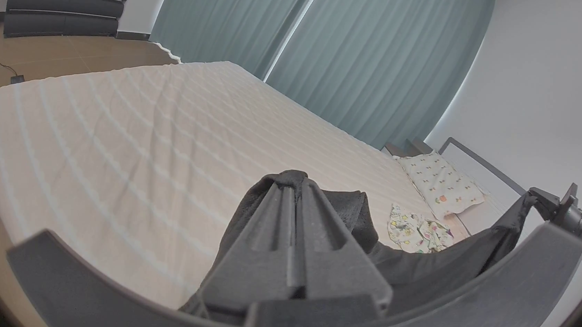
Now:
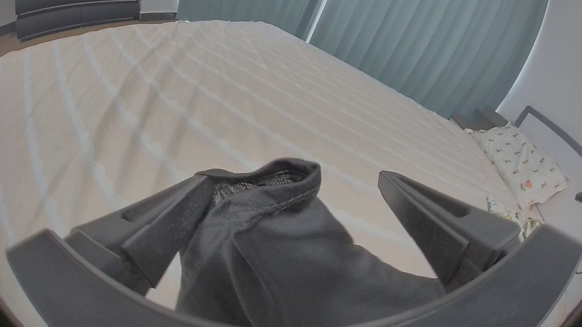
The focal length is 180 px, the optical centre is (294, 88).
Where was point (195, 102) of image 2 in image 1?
[197, 132]
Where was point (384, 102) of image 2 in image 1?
[318, 134]
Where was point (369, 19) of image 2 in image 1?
[317, 64]
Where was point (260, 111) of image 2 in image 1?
[233, 139]
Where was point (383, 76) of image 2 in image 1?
[326, 111]
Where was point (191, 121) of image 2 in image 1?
[198, 143]
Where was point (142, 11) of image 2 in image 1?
[119, 29]
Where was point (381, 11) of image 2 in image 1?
[328, 59]
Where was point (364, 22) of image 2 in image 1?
[313, 67]
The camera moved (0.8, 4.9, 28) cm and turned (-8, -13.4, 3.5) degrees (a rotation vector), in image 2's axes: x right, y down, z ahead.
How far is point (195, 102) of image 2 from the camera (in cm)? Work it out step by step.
In image 1: (197, 132)
Lens distortion: too large to triangulate
Depth by eye ≈ 29.2 cm
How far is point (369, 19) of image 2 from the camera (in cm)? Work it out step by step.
In image 1: (317, 64)
Lens distortion: too large to triangulate
Depth by eye ≈ 123.4 cm
